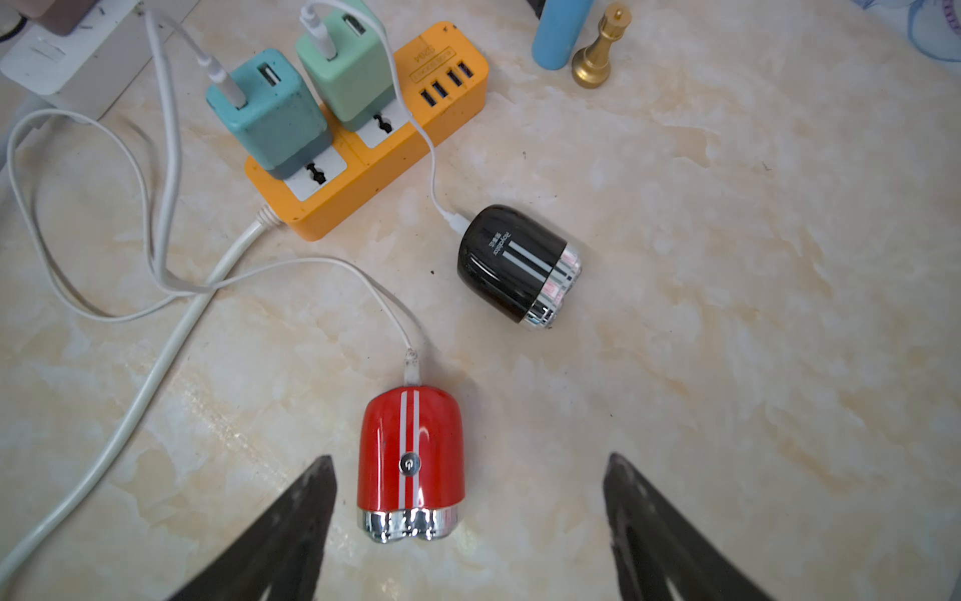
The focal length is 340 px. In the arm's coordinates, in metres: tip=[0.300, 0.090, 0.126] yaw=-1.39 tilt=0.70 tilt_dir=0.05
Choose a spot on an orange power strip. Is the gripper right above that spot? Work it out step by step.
Orange power strip: pixel (375, 182)
Spot straight below the gripper: (453, 428)
Gap right in the image ≈ -0.053 m
Gap up in the image ≈ 0.141 m
Image right, in the arm's axes = (cos(yaw), sin(yaw)) = (cos(-1.39), sin(-1.39)) = (0.180, -0.984)
Image up, in the arm's axes = (-sin(yaw), cos(yaw)) = (0.984, 0.180)
Move = gap right * image right + gap up * image up = -0.053 * (0.180, -0.984) + 0.141 * (0.984, 0.180) = (0.129, 0.078) m
Goal = tip + move = (0.300, 0.090) + (0.129, 0.078) = (0.429, 0.168) m
Distance to move = sqrt(0.129^2 + 0.078^2) = 0.151 m
Lined up (within 0.02 m)? 0.151 >= 0.02, so no
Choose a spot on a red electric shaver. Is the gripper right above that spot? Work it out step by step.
Red electric shaver: pixel (411, 454)
Spot straight below the gripper: (453, 428)
Gap right in the image ≈ -0.021 m
Gap up in the image ≈ -0.010 m
Image right, in the arm's axes = (cos(yaw), sin(yaw)) = (cos(-1.39), sin(-1.39)) = (0.180, -0.984)
Image up, in the arm's axes = (-sin(yaw), cos(yaw)) = (0.984, 0.180)
Move = gap right * image right + gap up * image up = -0.021 * (0.180, -0.984) + (-0.010) * (0.984, 0.180) = (-0.014, 0.019) m
Goal = tip + move = (0.300, 0.090) + (-0.014, 0.019) = (0.286, 0.109) m
Distance to move = sqrt((-0.014)^2 + 0.019^2) = 0.024 m
Lined up (within 0.02 m)? 0.024 >= 0.02, so no
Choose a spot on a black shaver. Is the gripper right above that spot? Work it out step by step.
Black shaver: pixel (512, 260)
Spot straight below the gripper: (453, 428)
Gap right in the image ≈ 0.033 m
Gap up in the image ≈ 0.087 m
Image right, in the arm's axes = (cos(yaw), sin(yaw)) = (cos(-1.39), sin(-1.39)) = (0.180, -0.984)
Image up, in the arm's axes = (-sin(yaw), cos(yaw)) = (0.984, 0.180)
Move = gap right * image right + gap up * image up = 0.033 * (0.180, -0.984) + 0.087 * (0.984, 0.180) = (0.092, -0.017) m
Goal = tip + move = (0.300, 0.090) + (0.092, -0.017) = (0.392, 0.073) m
Distance to move = sqrt(0.092^2 + (-0.017)^2) = 0.094 m
Lined up (within 0.02 m)? 0.094 >= 0.02, so no
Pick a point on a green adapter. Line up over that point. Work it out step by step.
Green adapter: pixel (349, 66)
Spot straight below the gripper: (453, 428)
Gap right in the image ≈ -0.056 m
Gap up in the image ≈ 0.163 m
Image right, in the arm's axes = (cos(yaw), sin(yaw)) = (cos(-1.39), sin(-1.39)) = (0.180, -0.984)
Image up, in the arm's axes = (-sin(yaw), cos(yaw)) = (0.984, 0.180)
Move = gap right * image right + gap up * image up = -0.056 * (0.180, -0.984) + 0.163 * (0.984, 0.180) = (0.150, 0.084) m
Goal = tip + move = (0.300, 0.090) + (0.150, 0.084) = (0.450, 0.174) m
Distance to move = sqrt(0.150^2 + 0.084^2) = 0.172 m
Already lined up (within 0.02 m)? 0.172 >= 0.02, so no
